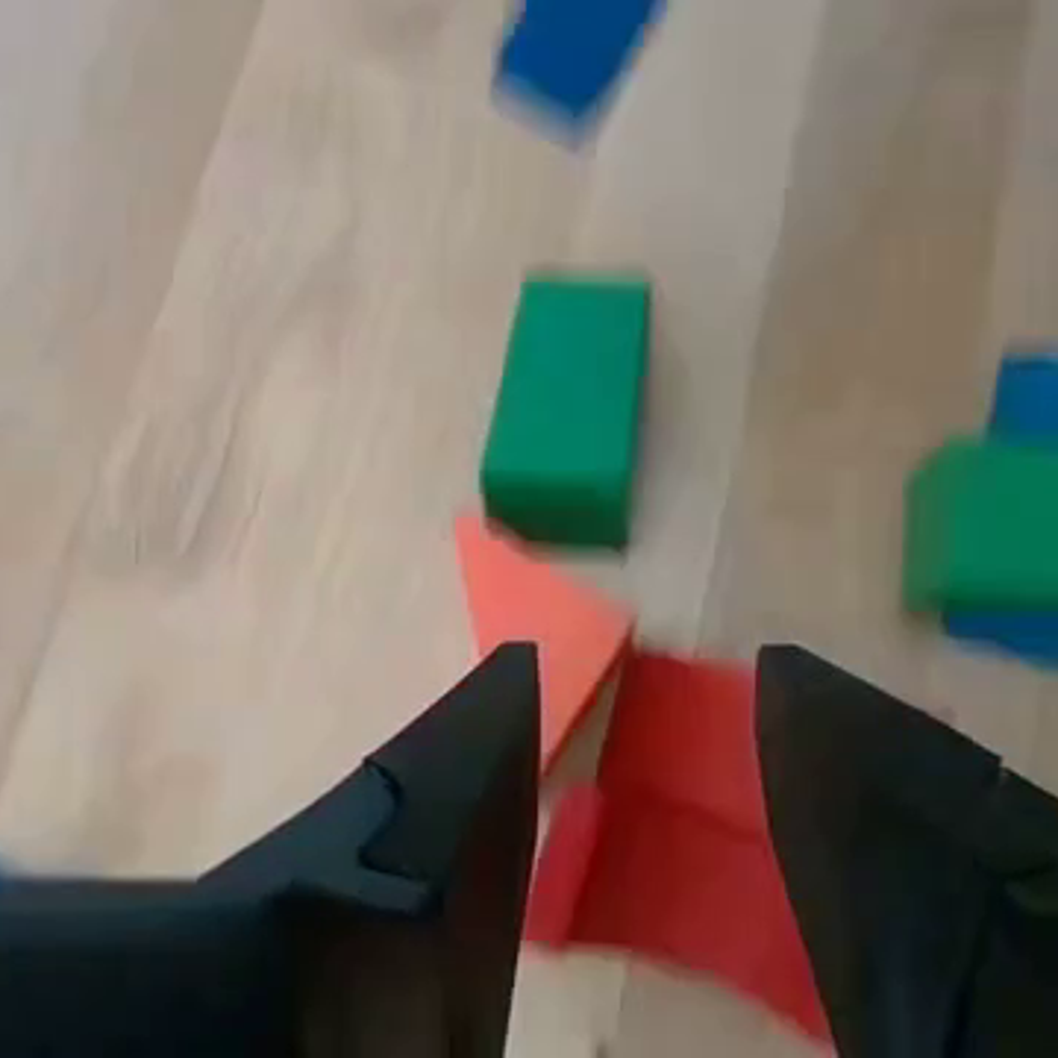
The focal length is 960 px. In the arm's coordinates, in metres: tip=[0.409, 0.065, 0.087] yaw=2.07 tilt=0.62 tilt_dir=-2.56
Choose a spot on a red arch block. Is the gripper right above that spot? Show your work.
Red arch block: pixel (674, 839)
Spot straight below the gripper: (633, 746)
Error right in the image ≈ 0.007 m
Error up in the image ≈ -0.018 m
Image right, in the arm's axes = (cos(yaw), sin(yaw)) = (cos(2.07), sin(2.07)) = (-0.479, 0.878)
Image up, in the arm's axes = (-sin(yaw), cos(yaw)) = (-0.878, -0.479)
Move = error right · image right + error up · image up = 0.007 · (-0.479, 0.878) + (-0.018) · (-0.878, -0.479) = (0.012, 0.015) m
New position = tip + move = (0.409, 0.065) + (0.012, 0.015) = (0.421, 0.080) m
Distance to move = √(0.012² + 0.015²) = 0.019 m
Lined up (within 0.02 m)? 0.019 < 0.02, so yes
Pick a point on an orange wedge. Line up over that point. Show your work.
Orange wedge: pixel (545, 615)
Spot straight below the gripper: (633, 746)
Error right in the image ≈ -0.017 m
Error up in the image ≈ 0.022 m
Image right, in the arm's axes = (cos(yaw), sin(yaw)) = (cos(2.07), sin(2.07)) = (-0.479, 0.878)
Image up, in the arm's axes = (-sin(yaw), cos(yaw)) = (-0.878, -0.479)
Move = error right · image right + error up · image up = -0.017 · (-0.479, 0.878) + 0.022 · (-0.878, -0.479) = (-0.011, -0.025) m
New position = tip + move = (0.409, 0.065) + (-0.011, -0.025) = (0.398, 0.040) m
Distance to move = √((-0.011)² + (-0.025)²) = 0.027 m
Lined up before moving (within 0.02 m)? 0.027 ≥ 0.02, so no
